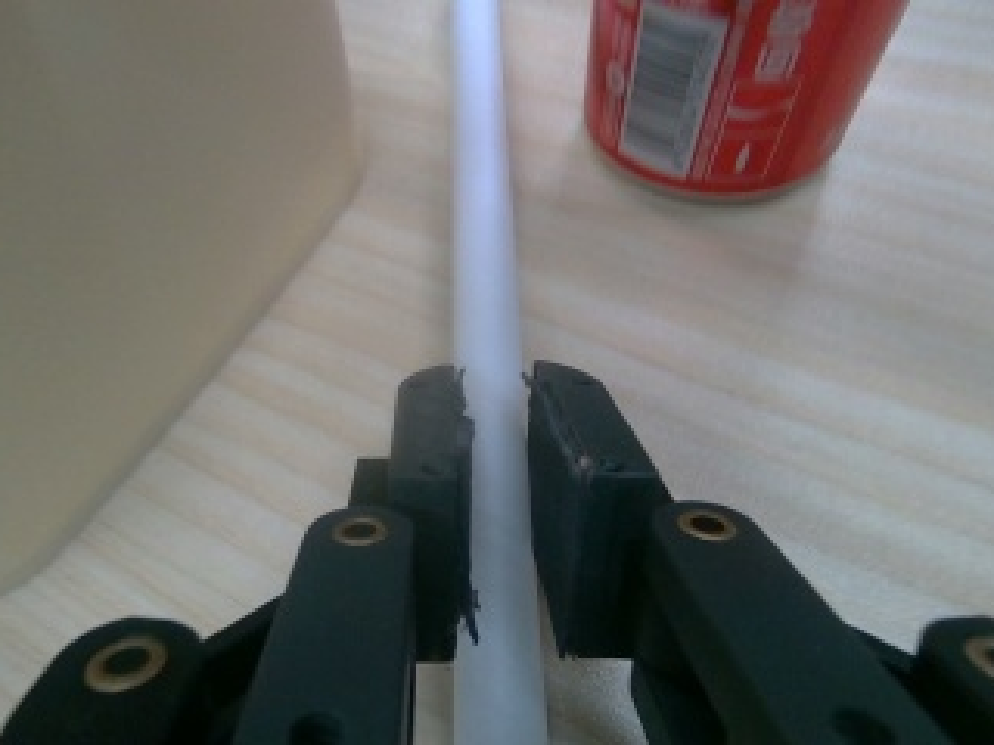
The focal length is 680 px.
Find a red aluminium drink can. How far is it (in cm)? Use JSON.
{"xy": [725, 79], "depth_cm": 11.8}
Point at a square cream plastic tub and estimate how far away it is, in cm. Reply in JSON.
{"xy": [66, 169], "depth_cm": 9.1}
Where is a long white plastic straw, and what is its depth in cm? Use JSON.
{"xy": [498, 665], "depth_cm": 7.8}
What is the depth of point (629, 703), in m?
0.10
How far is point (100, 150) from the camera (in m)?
0.10
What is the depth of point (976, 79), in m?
0.16
